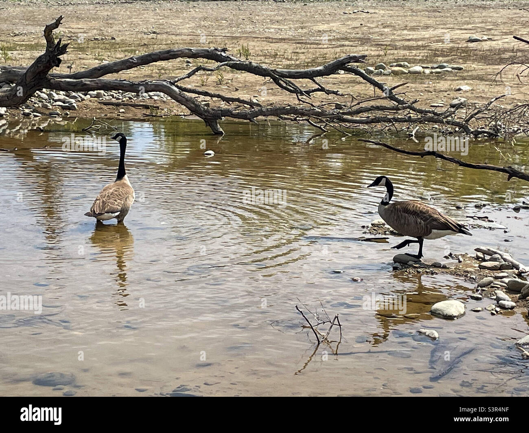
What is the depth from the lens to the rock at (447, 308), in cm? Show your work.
Opposite edges: (430, 308), (465, 310)
True size across the view: about 36.1 cm
Size in the image = sqrt((465 - 430)^2 + (310 - 308)^2) = 35 px
Focal length: about 650 px
Distance from the camera = focal length * true size / size in the image = 650 * 36.1 / 35 = 670.4 cm
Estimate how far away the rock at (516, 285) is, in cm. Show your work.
Opposite edges: (509, 279), (528, 283)
True size across the view: about 23.3 cm
Size in the image = sqrt((528 - 509)^2 + (283 - 279)^2) = 19 px
Distance from the camera = focal length * true size / size in the image = 650 * 23.3 / 19 = 797.1 cm
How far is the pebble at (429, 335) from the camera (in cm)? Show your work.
Opposite edges: (419, 329), (439, 338)
True size across the view: about 20.7 cm
Size in the image = sqrt((439 - 419)^2 + (338 - 329)^2) = 22 px
Distance from the camera = focal length * true size / size in the image = 650 * 20.7 / 22 = 611.6 cm
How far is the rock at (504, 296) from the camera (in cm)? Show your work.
Opposite edges: (495, 298), (510, 298)
True size across the view: about 16.7 cm
Size in the image = 510 - 495 = 15 px
Distance from the camera = focal length * true size / size in the image = 650 * 16.7 / 15 = 723.7 cm
